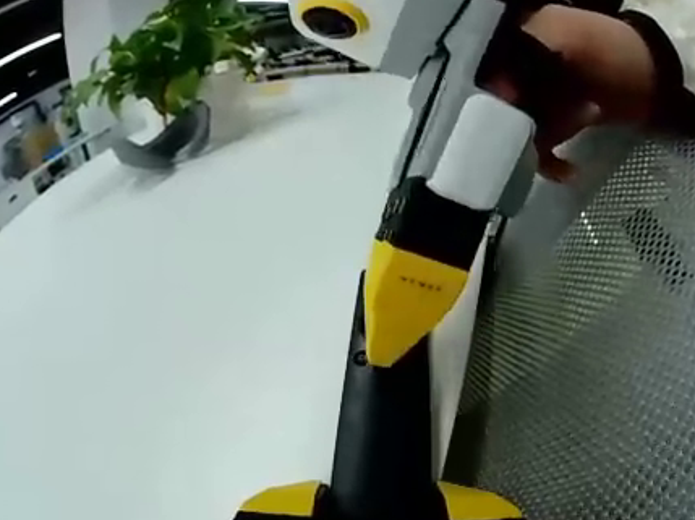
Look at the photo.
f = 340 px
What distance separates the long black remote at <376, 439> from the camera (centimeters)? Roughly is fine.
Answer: Close to 10 centimeters.
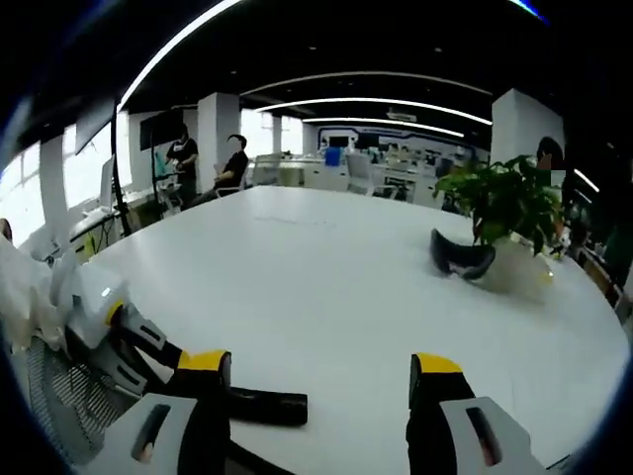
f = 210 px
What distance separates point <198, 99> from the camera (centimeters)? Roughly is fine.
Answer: Close to 277 centimeters.
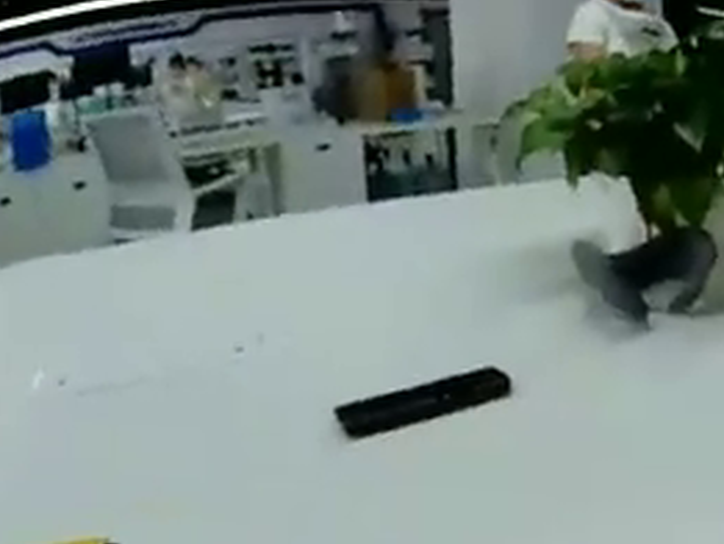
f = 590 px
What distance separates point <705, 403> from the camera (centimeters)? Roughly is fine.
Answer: Close to 41 centimeters.
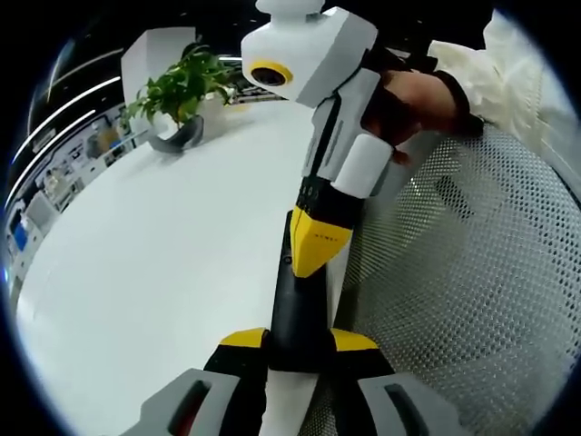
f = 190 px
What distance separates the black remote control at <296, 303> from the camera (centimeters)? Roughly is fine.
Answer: Close to 11 centimeters.
